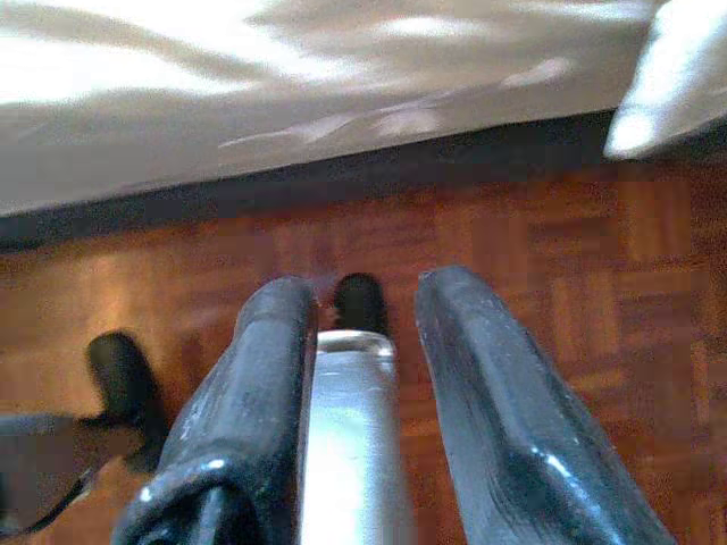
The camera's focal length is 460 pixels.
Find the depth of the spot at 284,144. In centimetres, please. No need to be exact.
Around 33 cm.
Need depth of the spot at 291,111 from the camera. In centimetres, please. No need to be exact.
Around 28 cm.
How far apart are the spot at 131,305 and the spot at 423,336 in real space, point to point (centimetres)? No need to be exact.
Around 66 cm.
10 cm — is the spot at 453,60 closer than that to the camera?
No.
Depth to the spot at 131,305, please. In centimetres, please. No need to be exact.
Around 65 cm.
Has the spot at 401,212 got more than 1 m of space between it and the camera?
No.
